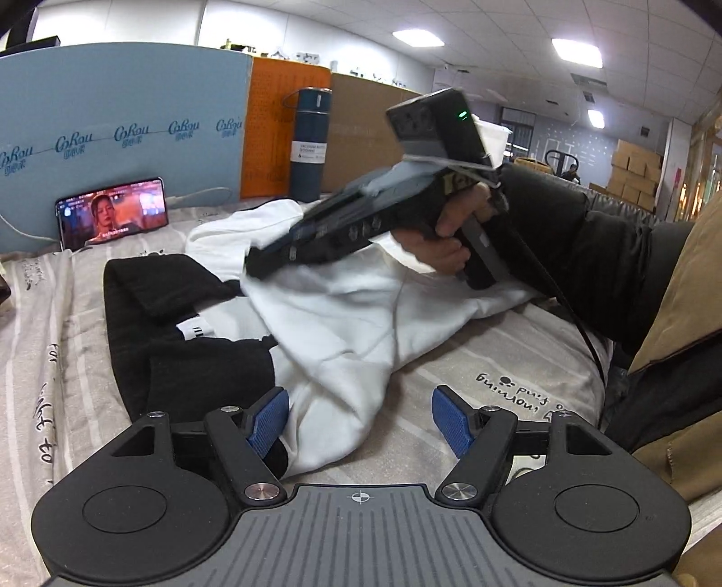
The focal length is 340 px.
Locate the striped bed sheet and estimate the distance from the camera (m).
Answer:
(497, 361), 0.216 m

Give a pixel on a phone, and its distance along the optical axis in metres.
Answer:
[113,212], 0.324 metres

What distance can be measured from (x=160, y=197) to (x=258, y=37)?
420.9 centimetres

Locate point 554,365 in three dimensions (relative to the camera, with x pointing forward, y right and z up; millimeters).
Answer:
(218, 140, -40)

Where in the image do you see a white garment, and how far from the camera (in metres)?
(343, 316), 0.215 metres

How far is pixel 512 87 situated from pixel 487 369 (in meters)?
6.534

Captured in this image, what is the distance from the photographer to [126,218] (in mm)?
339

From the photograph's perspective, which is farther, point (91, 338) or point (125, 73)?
point (125, 73)

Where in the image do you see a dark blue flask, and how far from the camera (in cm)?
(309,145), 54.1 cm

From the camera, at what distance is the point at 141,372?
0.153 meters

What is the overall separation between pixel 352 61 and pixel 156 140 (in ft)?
16.528

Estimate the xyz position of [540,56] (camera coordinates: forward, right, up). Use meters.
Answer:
(2.989, 2.304, 3.305)

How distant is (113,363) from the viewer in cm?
15.3

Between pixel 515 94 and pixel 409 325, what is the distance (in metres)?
6.716

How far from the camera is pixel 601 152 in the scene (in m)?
4.311

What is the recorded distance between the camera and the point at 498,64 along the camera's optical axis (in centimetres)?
386.3

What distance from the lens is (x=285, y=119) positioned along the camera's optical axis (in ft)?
1.831

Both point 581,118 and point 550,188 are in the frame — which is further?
point 581,118

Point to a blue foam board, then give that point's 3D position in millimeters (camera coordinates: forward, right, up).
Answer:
(127, 100), at (287, -304, 270)

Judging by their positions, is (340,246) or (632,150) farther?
(632,150)

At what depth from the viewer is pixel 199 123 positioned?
15.75 inches

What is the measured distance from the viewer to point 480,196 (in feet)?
0.734
